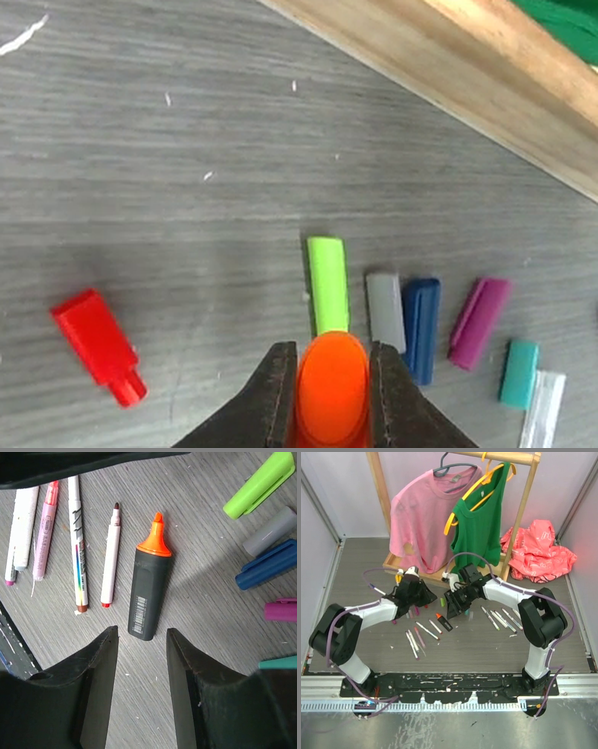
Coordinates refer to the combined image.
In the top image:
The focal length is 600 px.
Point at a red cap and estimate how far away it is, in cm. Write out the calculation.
Location: (100, 345)
Opposite edges: (71, 297), (137, 403)
Size in pixels = sqrt((137 - 71)^2 + (403 - 297)^2) = 125 px
True size: about 3.6 cm
Distance from the camera = focal length * true size / size in pixels = 600 * 3.6 / 125 = 17.3 cm
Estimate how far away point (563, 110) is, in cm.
20.1
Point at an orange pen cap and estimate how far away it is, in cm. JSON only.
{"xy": [336, 413], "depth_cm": 11.7}
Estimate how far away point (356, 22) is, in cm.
18.1
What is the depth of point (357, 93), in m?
0.209
